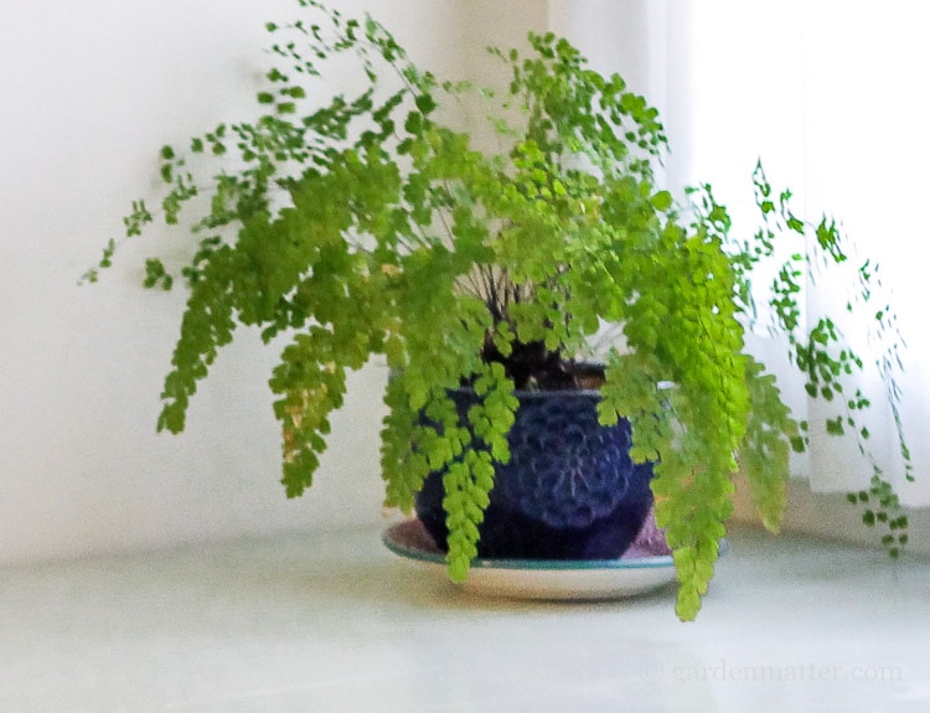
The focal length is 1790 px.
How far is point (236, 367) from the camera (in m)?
1.482
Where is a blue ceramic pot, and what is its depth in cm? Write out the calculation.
Location: (556, 484)
Edge pixels: (417, 509), (650, 466)
Apparent span = sqrt((650 - 417)**2 + (509 - 466)**2) = 237 px
Real span ~ 15.9 cm
Distance from the camera = focal length * real span / apparent span = 1790 * 15.9 / 237 = 120.1 cm
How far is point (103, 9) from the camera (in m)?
1.411
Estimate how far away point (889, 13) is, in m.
1.225
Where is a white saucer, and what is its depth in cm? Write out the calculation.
Location: (536, 572)
Edge pixels: (387, 547), (670, 582)
Apparent span = sqrt((670 - 387)**2 + (582 - 547)**2) = 285 px
Real span ~ 19.1 cm
Distance from the camera = focal length * real span / apparent span = 1790 * 19.1 / 285 = 120.0 cm
